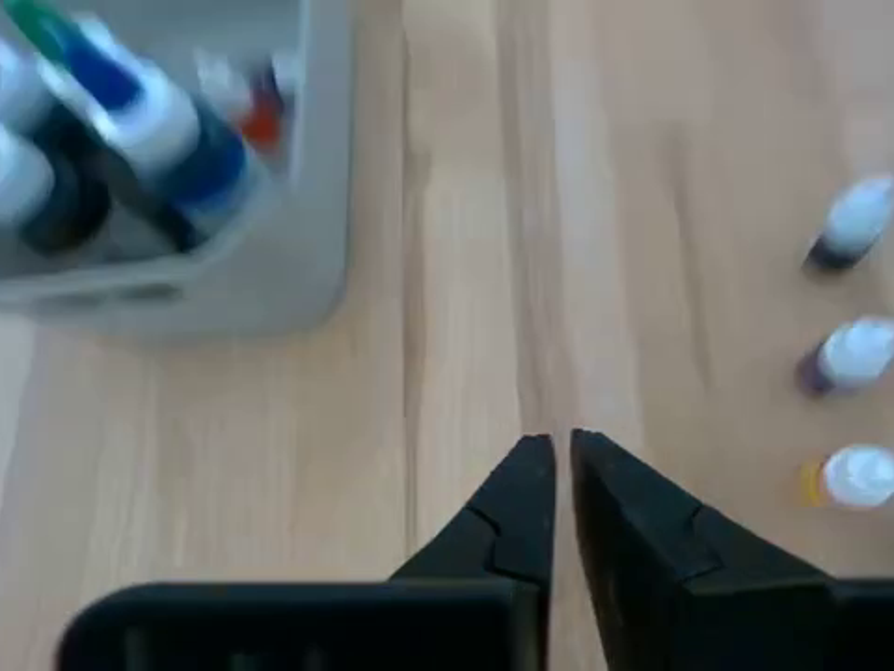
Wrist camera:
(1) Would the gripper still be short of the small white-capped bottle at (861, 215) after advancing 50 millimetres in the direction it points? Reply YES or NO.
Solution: YES.
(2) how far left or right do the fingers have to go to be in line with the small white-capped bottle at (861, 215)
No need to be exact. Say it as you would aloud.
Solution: Right one hundred one millimetres.
